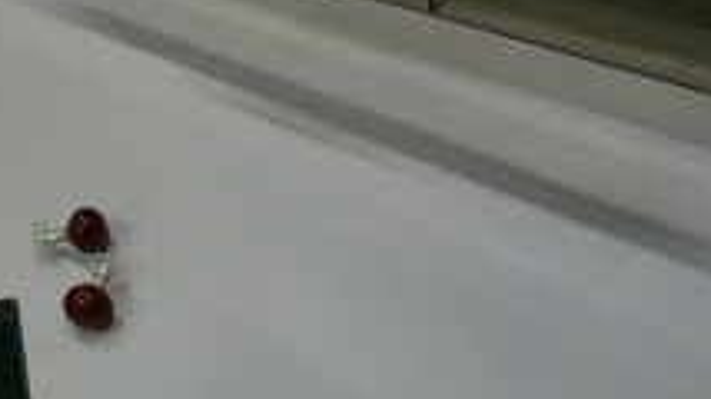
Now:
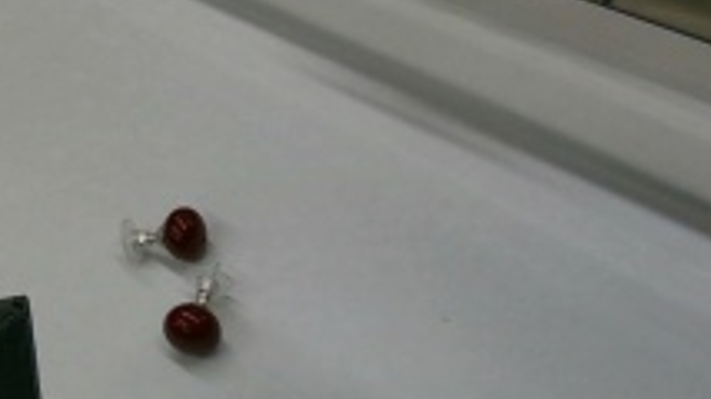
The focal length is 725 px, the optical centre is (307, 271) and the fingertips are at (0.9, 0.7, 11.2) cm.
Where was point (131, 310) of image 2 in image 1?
[41, 297]
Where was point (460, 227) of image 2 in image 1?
[329, 213]
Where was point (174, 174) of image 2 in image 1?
[84, 184]
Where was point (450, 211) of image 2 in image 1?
[321, 200]
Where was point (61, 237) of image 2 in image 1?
out of view
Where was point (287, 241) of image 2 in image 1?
[178, 232]
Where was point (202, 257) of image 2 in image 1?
[103, 249]
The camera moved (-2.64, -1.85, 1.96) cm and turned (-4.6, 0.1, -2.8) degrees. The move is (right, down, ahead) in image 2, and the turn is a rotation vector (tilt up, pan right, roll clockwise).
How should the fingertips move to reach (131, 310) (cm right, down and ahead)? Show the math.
Match in image 1: (41, 297)
Lens distortion: small
With the camera's turn undone = (41, 297) rotated by (4.6, -0.1, 2.8) degrees = (40, 226)
Disparity in x = 40 - 131 = -91 px
Pixels from centre = 40 - 307 = -267 px
Depth = (focal length * move right - pixels from centre * move ahead) / disparity = (725 * (-2.64) - (-267) * 1.96) / (-91) = (-1914 - (-523.32)) / (-91) = -1390.68 / (-91) = 15.3 cm
Right of the camera = (x - centre x) * depth / focal length = (131 - 307) * 15.3 / 725 = -3.7 cm
Down from the camera = (y - centre y) * depth / focal length = (310 - 271) * 15.3 / 725 = 0.8 cm
Offset = (right, down, depth) - fingertips = (-3.7, 0.8, 15.3) - (0.9, 0.7, 11.2) = (-4.6, 0.1, 4.1) cm
Would closing now pinch that exact spot? no
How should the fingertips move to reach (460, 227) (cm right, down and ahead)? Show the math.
Match in image 1: (329, 213)
Lens distortion: small
With the camera's turn undone = (329, 213) rotated by (4.6, -0.1, 2.8) degrees = (332, 155)
Disparity in x = 332 - 460 = -128 px
Pixels from centre = 332 - 307 = 25 px
Depth = (focal length * move right - pixels from centre * move ahead) / disparity = (725 * (-2.64) - 25 * 1.96) / (-128) = (-1914 - 49) / (-128) = -1963 / (-128) = 15.3 cm
Right of the camera = (x - centre x) * depth / focal length = (460 - 307) * 15.3 / 725 = 3.2 cm
Down from the camera = (y - centre y) * depth / focal length = (227 - 271) * 15.3 / 725 = -0.9 cm
Offset = (right, down, depth) - fingertips = (3.2, -0.9, 15.3) - (0.9, 0.7, 11.2) = (2.3, -1.6, 4.1) cm
Would closing now pinch that exact spot? no
